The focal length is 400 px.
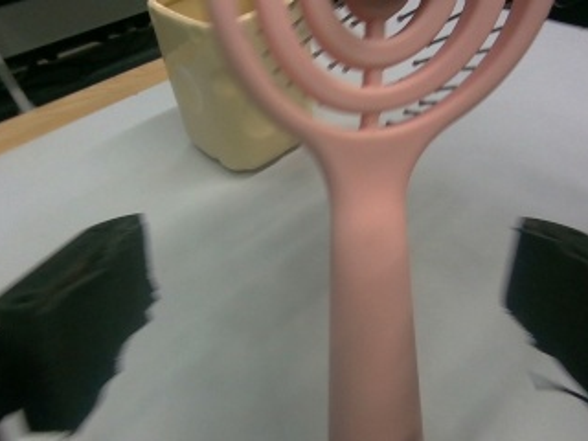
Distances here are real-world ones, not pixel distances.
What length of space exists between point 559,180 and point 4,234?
1.282ft

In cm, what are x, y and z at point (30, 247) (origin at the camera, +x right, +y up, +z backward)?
(-17.9, -1.8, -26.7)

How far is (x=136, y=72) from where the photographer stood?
0.465m

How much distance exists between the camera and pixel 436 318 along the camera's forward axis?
0.214 m

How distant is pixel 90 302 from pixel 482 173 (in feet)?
0.930

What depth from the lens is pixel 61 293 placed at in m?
0.063

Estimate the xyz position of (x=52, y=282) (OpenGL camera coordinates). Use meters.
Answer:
(-0.039, -0.010, -0.064)

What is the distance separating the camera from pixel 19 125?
1.323ft

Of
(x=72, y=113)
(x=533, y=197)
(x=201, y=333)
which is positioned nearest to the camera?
(x=201, y=333)

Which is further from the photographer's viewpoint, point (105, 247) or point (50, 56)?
point (50, 56)

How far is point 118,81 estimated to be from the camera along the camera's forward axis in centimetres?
44.5

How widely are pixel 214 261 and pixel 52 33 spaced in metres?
1.633

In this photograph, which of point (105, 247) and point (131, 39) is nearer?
point (105, 247)

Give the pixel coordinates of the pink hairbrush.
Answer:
[370,276]

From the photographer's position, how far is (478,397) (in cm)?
18.6

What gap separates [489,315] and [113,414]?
19.8 cm

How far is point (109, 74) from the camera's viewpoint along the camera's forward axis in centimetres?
172.4

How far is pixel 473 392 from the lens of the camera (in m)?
0.188
